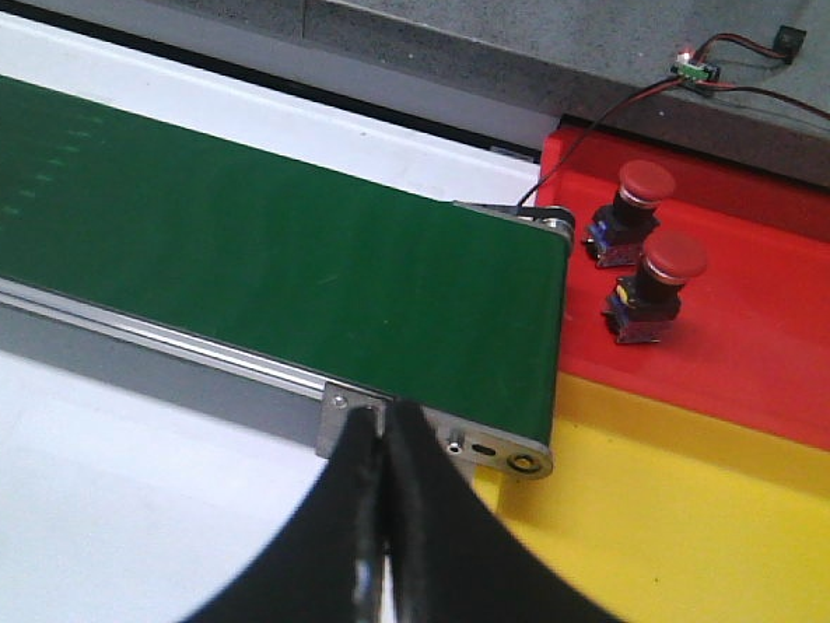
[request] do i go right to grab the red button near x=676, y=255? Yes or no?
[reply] Yes.
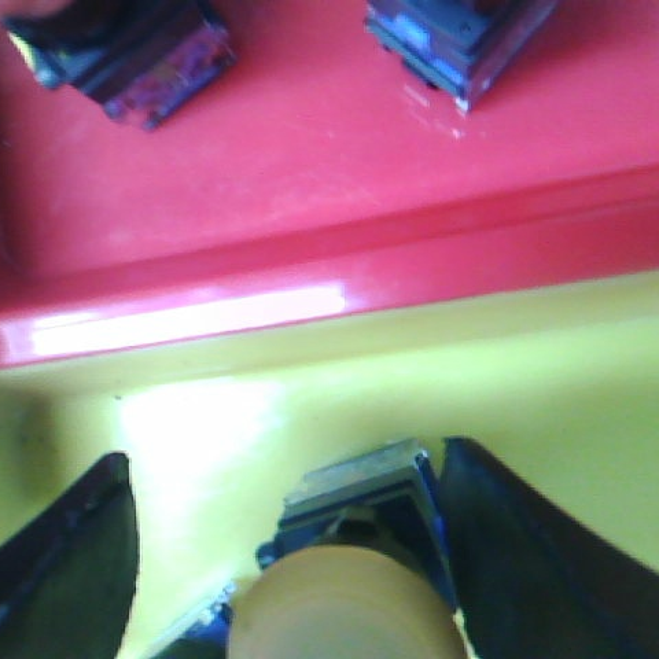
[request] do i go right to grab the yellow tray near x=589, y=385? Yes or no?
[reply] Yes.
